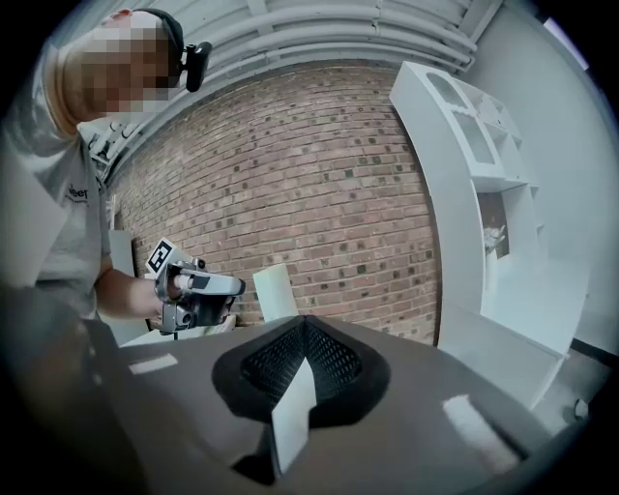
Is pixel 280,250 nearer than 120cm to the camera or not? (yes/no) Yes.
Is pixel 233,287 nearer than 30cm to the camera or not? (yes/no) Yes.
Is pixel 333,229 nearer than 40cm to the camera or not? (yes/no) No.
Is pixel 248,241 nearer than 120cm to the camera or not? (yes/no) Yes.
